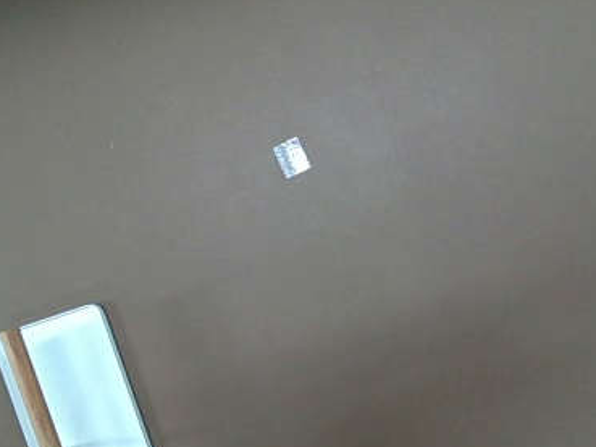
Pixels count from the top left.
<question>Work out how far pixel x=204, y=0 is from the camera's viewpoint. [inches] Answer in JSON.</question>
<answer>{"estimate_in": 22.5}</answer>
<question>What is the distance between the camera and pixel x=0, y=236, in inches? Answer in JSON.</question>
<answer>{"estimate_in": 23.4}</answer>
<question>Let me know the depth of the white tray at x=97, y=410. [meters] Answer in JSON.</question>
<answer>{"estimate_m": 0.579}</answer>
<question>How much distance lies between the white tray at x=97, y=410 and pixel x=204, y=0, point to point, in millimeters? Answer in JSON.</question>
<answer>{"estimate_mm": 384}</answer>
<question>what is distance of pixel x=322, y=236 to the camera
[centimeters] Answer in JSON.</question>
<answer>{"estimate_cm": 56.0}</answer>
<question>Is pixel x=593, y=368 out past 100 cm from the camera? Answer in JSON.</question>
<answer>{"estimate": false}</answer>
